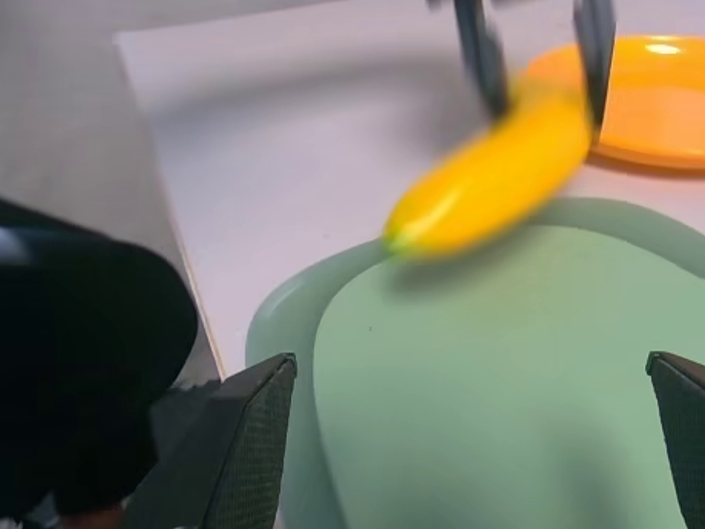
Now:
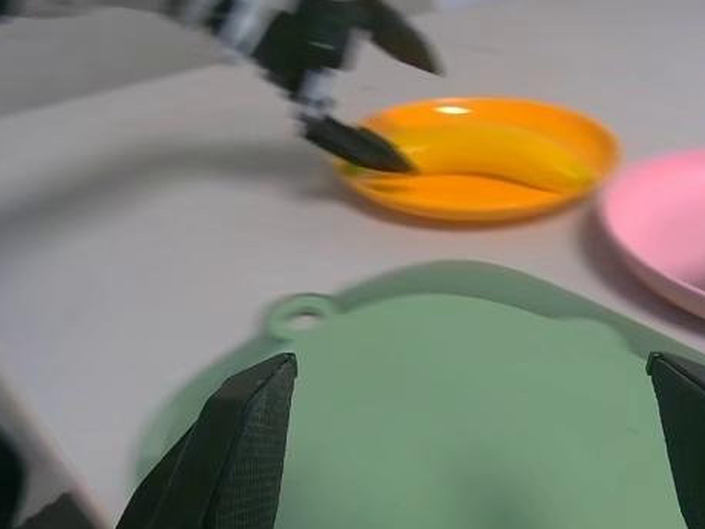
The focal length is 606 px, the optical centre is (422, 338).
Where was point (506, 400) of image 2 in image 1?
[621, 345]
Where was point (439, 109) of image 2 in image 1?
[649, 47]
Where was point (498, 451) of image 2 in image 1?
[595, 390]
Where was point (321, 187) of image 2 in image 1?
hidden
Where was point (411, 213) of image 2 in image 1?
[588, 149]
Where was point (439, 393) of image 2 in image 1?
[554, 323]
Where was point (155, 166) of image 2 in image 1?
[360, 74]
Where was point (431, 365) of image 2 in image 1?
[556, 296]
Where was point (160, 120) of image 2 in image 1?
[376, 33]
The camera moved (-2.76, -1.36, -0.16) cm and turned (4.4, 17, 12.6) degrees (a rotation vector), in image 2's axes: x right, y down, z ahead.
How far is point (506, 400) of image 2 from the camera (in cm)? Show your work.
Match in image 1: (621, 345)
Lens distortion: small
Without the rotation = (621, 345) rotated by (-4.4, -17, -12.6) degrees = (438, 368)
Shift in x = 438 - 506 = -68 px
Pixels from centre = 438 - 422 = 16 px
Depth = (focal length × move right - pixels from centre × move ahead) / shift = (606 × (-2.76) - 16 × (-0.16)) / (-68) = (-1672.56 - (-2.56)) / (-68) = -1670 / (-68) = 24.6 cm
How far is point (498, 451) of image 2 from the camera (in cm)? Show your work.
Match in image 1: (595, 390)
Lens distortion: small
Without the rotation = (595, 390) rotated by (-4.4, -17, -12.6) degrees = (424, 416)
Shift in x = 424 - 498 = -74 px
Pixels from centre = 424 - 422 = 2 px
Depth = (focal length × move right - pixels from centre × move ahead) / shift = (606 × (-2.76) - 2 × (-0.16)) / (-74) = (-1672.56 - (-0.32)) / (-74) = -1672.24 / (-74) = 22.6 cm
